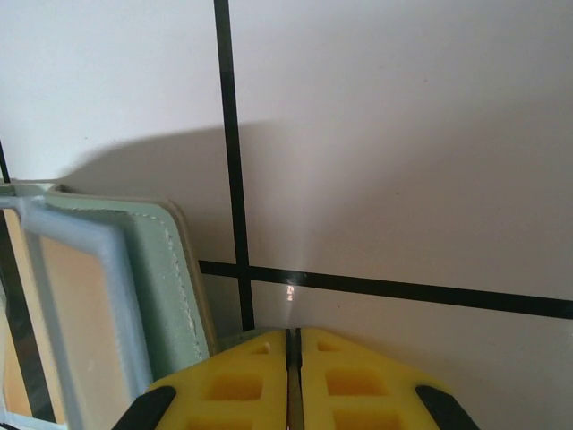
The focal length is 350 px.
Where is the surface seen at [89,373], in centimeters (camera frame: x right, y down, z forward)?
(-7.3, 5.7, 13.0)

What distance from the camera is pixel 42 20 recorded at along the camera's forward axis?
0.346 feet

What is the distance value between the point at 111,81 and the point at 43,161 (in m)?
0.044

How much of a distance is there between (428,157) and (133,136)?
80mm

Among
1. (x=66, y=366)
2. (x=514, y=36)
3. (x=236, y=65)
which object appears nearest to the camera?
(x=514, y=36)

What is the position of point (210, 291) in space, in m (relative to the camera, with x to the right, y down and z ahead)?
(-0.022, 0.021, 0.103)

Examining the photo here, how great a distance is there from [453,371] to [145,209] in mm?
89

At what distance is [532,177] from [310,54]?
5.1 centimetres

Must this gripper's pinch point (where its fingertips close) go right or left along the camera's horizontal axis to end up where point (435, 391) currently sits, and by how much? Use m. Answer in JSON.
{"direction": "right", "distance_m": 0.024}

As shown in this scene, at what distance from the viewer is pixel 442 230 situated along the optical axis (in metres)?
0.074

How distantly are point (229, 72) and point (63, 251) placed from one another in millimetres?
84

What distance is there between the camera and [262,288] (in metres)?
0.096

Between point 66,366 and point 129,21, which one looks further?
point 66,366

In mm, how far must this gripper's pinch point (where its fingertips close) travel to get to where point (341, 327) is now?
14

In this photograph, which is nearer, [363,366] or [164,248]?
[363,366]

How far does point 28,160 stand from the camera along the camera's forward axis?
0.124 m

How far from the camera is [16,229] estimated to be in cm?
12.5

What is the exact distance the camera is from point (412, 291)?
0.080m

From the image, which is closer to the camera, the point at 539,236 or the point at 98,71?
the point at 539,236

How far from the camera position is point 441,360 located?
0.265ft

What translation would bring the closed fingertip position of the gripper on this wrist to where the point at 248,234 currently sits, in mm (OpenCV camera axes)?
(-12, -30, 1)

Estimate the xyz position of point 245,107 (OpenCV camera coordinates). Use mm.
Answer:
(-10, -27, 85)

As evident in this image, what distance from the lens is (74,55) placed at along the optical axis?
0.104 meters

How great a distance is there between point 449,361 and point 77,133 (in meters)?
0.123

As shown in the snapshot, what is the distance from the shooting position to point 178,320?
0.104m

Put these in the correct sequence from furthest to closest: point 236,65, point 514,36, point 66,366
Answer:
point 66,366
point 236,65
point 514,36

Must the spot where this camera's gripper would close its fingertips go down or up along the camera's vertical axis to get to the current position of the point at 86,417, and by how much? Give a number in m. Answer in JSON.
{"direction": "down", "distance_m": 0.042}
